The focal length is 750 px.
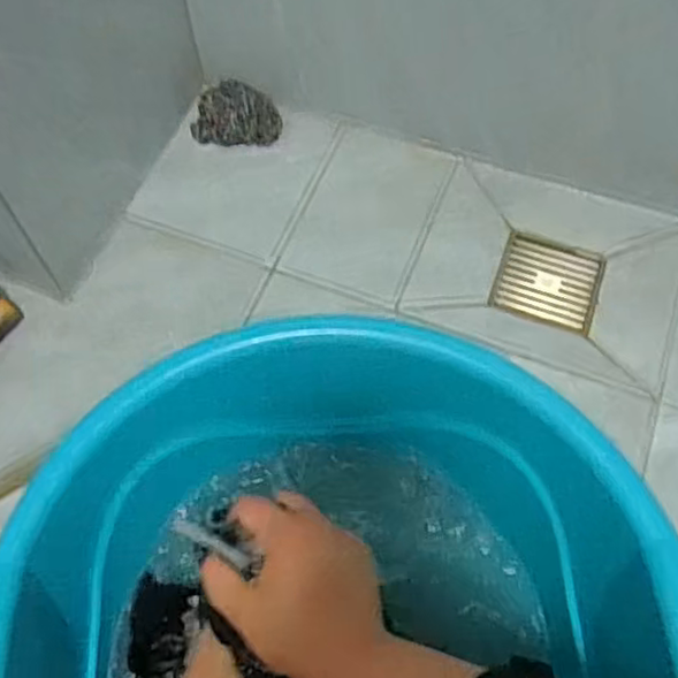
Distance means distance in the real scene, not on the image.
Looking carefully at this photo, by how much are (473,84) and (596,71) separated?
0.416 ft

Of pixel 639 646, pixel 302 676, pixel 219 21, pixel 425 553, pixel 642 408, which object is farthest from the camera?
pixel 219 21

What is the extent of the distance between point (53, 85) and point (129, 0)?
0.138m

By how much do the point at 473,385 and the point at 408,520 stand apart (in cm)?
16.6

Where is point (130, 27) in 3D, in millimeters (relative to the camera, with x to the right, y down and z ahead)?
(-210, -315, 738)

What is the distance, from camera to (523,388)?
549mm

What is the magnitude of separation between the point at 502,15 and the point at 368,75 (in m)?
0.179

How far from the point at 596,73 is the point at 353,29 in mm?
250

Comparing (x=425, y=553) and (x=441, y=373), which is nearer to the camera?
(x=441, y=373)

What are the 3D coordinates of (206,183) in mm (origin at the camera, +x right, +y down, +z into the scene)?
(-153, -179, 855)

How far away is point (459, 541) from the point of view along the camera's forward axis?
0.657 meters

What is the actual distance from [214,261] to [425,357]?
32.4 cm

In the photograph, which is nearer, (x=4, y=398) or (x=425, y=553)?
(x=425, y=553)

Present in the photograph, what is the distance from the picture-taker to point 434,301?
31.23 inches

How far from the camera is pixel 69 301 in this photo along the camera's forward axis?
2.591 feet

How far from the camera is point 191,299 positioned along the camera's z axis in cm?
79.5

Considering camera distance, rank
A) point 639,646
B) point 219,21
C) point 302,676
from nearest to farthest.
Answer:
point 302,676 → point 639,646 → point 219,21

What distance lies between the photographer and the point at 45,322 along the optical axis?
77.9 centimetres

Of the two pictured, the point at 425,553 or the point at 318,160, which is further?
the point at 318,160

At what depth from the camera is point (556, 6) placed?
67.6 centimetres

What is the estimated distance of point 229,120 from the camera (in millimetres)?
864

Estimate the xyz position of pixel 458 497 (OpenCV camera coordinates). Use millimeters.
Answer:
(101, 135, 653)

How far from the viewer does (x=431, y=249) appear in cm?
81.3
